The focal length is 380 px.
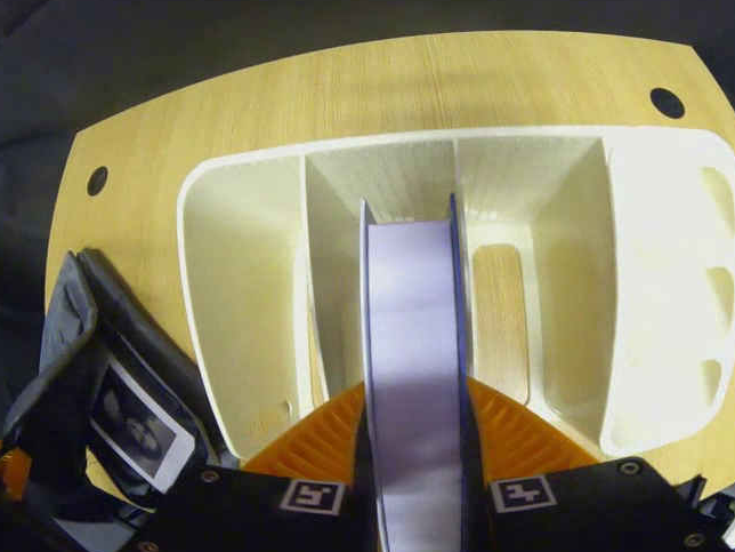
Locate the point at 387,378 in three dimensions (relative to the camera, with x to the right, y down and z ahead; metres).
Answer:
(0.007, 0.044, 0.133)

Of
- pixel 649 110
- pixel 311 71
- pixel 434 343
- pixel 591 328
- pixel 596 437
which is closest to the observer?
pixel 434 343

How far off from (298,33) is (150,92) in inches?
10.97

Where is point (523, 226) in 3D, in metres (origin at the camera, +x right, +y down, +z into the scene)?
(0.145, -0.050, 0.317)

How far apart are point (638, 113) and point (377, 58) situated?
335 millimetres

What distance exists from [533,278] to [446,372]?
8.74 inches

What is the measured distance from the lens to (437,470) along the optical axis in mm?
117

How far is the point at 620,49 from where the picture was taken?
0.31 metres

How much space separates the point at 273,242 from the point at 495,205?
0.20 meters

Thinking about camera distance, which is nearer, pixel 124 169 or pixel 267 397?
pixel 267 397

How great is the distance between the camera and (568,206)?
0.692ft

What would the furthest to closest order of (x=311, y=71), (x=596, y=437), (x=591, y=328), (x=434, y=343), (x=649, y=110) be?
(x=311, y=71) > (x=649, y=110) > (x=591, y=328) > (x=596, y=437) > (x=434, y=343)

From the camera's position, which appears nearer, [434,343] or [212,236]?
[434,343]

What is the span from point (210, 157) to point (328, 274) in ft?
1.05

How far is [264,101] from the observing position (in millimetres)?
417

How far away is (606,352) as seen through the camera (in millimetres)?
167

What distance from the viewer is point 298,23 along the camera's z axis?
329 millimetres

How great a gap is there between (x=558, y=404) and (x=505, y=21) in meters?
0.48

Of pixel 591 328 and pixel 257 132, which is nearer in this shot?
pixel 591 328

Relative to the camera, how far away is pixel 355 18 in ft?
1.08

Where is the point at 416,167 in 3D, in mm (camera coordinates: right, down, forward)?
(27, -69, 196)

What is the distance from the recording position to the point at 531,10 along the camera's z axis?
0.29 m

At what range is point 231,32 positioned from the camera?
329 mm
